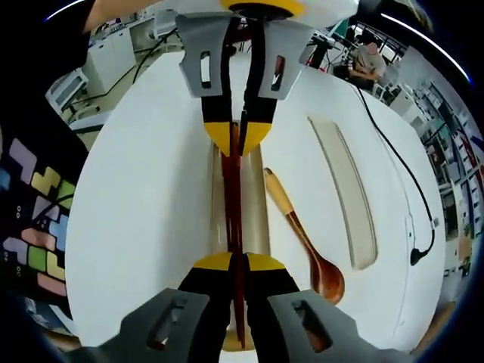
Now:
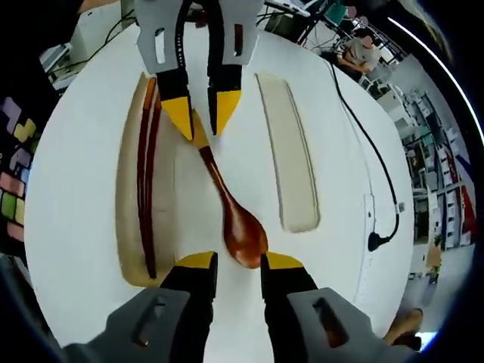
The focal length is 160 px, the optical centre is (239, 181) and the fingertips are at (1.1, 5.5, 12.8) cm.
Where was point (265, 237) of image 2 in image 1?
[342, 280]
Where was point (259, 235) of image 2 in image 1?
[338, 278]
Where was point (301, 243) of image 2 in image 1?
[366, 277]
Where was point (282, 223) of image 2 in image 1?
[353, 263]
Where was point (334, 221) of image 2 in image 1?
[388, 251]
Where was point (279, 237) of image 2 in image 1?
[351, 276]
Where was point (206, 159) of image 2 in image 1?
[290, 222]
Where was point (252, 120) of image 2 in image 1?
[319, 171]
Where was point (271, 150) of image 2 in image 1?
[337, 195]
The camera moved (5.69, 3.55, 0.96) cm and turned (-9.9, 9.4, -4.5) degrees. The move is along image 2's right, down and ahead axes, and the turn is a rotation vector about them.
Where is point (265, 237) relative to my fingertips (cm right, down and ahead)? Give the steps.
Match in image 1: (342, 280)
Lens distortion: too large to triangulate
Estimated depth ≈ 14.8 cm
Right of the camera ≈ 2.5 cm
Down from the camera ≈ 5.4 cm
Offset = (right, down, depth) - fingertips = (2.5, 5.4, 14.8) - (1.1, 5.5, 12.8) = (1.4, -0.1, 2.0) cm
Would closing now pinch that exact spot? no
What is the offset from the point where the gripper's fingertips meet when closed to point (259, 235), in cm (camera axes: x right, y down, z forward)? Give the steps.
Match in image 1: (338, 278)
Lens distortion: too large to triangulate
Estimated depth ≈ 14.5 cm
Right of the camera ≈ 1.8 cm
Down from the camera ≈ 5.2 cm
Offset = (right, down, depth) - fingertips = (1.8, 5.2, 14.5) - (1.1, 5.5, 12.8) = (0.7, -0.3, 1.7) cm
Would closing now pinch that exact spot? no
